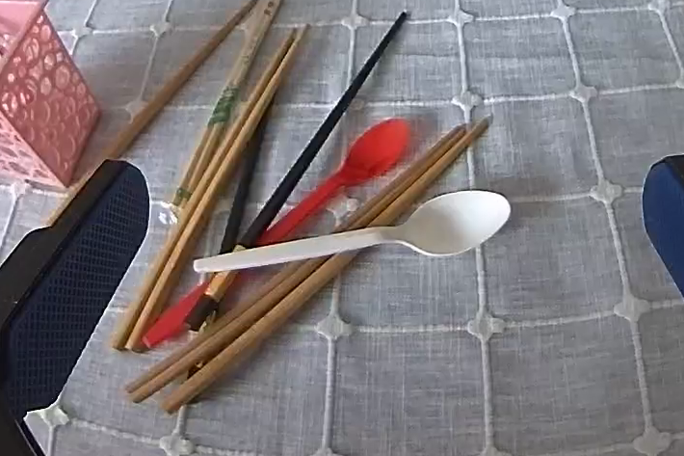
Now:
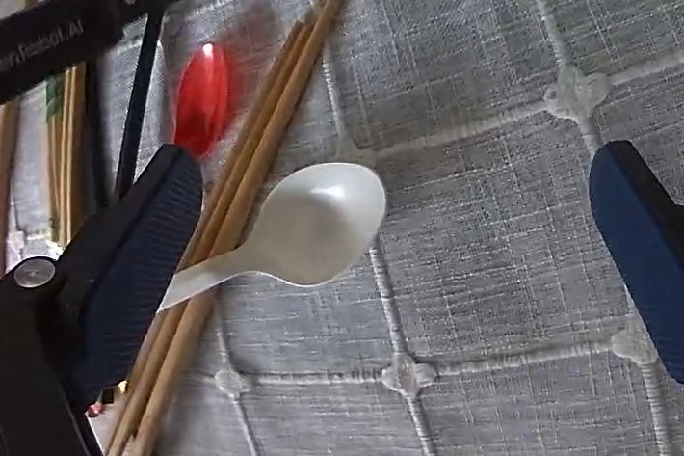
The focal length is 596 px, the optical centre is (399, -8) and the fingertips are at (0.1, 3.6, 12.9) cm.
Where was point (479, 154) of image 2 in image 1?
[552, 210]
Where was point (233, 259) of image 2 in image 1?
[389, 231]
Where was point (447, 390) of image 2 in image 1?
[509, 338]
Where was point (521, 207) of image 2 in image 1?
[570, 240]
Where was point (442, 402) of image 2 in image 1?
[504, 346]
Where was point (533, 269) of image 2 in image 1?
[571, 272]
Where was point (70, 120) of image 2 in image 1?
[240, 133]
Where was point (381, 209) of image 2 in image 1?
[503, 220]
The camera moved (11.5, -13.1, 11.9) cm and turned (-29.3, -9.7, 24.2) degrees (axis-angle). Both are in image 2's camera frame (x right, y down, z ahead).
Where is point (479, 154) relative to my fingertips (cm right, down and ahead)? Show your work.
Same point in image 1: (552, 210)
Lens distortion: large, but it has little effect on this depth
Corrected for the turn = (552, 210) rotated by (29.3, 9.7, -24.2) degrees = (675, -200)
Disparity in y = -200 − 154 = -354 px
Pixels from centre = -200 − (-8) = -192 px
Depth = (focal length × move down − pixels from centre × move ahead) ÷ disparity = (596 × (-13.1) − (-192) × 11.9) ÷ (-354) = (-7807.6 − (-2284.8)) ÷ (-354) = -5522.8 ÷ (-354) = 15.6 cm
Right of the camera ≈ 2.2 cm
Down from the camera ≈ 4.4 cm
Offset = (right, down, depth) − fingertips = (2.2, 4.4, 15.6) − (0.1, 3.6, 12.9) = (2.1, 0.8, 2.7) cm
Between the fingers? no
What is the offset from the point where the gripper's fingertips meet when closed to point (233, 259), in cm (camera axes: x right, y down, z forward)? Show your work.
Same point in image 1: (389, 231)
Lens distortion: large, but it has little effect on this depth
Corrected for the turn = (389, 231) rotated by (29.3, 9.7, -24.2) degrees = (520, -114)
Disparity in y = -114 − 259 = -373 px
Pixels from centre = -114 − (-8) = -106 px
Depth = (focal length × move down − pixels from centre × move ahead) ÷ disparity = (596 × (-13.1) − (-106) × 11.9) ÷ (-373) = (-7807.6 − (-1261.4)) ÷ (-373) = -6546.2 ÷ (-373) = 17.6 cm
Right of the camera ≈ -5.4 cm
Down from the camera ≈ 8.7 cm
Offset = (right, down, depth) − fingertips = (-5.4, 8.7, 17.6) − (0.1, 3.6, 12.9) = (-5.5, 5.1, 4.7) cm
Between the fingers? no
